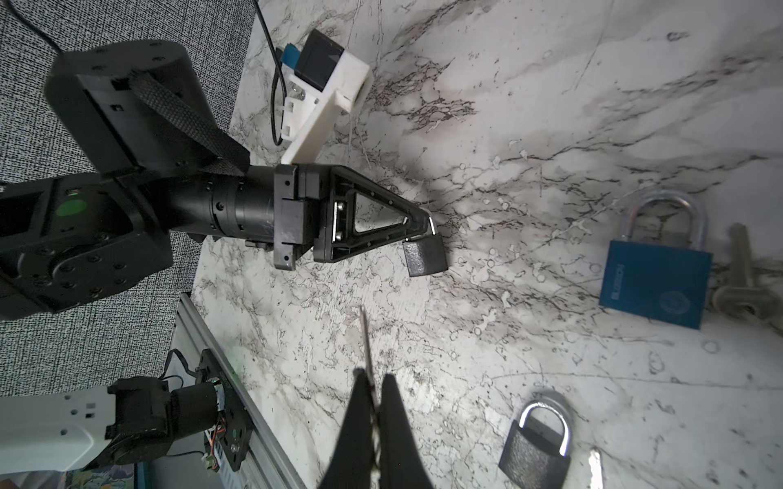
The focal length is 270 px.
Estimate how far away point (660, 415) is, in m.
0.14
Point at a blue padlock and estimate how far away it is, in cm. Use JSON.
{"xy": [657, 287], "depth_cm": 13.4}
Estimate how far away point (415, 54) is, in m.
0.27
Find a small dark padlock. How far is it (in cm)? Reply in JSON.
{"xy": [425, 256], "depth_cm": 21.4}
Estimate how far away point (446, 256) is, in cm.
21.8
